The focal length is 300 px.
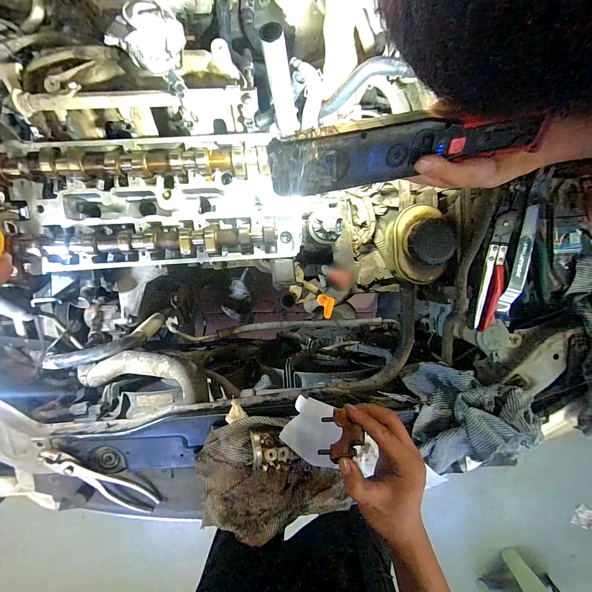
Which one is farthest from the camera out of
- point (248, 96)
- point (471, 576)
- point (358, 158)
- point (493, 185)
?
point (471, 576)

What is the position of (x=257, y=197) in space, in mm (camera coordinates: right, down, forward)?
(-69, -177, 538)

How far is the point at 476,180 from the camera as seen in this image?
0.330m

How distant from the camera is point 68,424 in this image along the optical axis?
0.489 m

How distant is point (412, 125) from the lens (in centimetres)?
29.1

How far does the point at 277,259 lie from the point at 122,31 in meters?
0.400

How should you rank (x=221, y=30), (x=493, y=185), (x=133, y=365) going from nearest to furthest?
1. (x=493, y=185)
2. (x=133, y=365)
3. (x=221, y=30)

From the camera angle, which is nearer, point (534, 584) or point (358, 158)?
point (358, 158)

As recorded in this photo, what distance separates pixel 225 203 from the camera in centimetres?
49.5

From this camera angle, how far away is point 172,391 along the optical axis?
1.877 ft

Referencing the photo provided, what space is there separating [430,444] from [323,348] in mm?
263

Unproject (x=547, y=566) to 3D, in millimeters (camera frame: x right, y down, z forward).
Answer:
(1198, 1287, 1416)

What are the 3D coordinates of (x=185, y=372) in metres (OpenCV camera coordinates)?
(-0.189, 0.131, 0.509)

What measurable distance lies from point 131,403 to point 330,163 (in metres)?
0.549

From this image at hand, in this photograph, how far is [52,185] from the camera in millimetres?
459

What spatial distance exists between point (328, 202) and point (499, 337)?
0.365 metres

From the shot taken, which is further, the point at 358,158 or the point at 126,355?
the point at 126,355

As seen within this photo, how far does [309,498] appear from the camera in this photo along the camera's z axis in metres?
0.514

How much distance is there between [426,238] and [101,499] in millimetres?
673

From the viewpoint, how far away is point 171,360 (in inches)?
20.76

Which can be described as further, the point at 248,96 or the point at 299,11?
the point at 299,11

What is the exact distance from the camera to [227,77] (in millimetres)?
475

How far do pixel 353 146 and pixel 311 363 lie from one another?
491mm
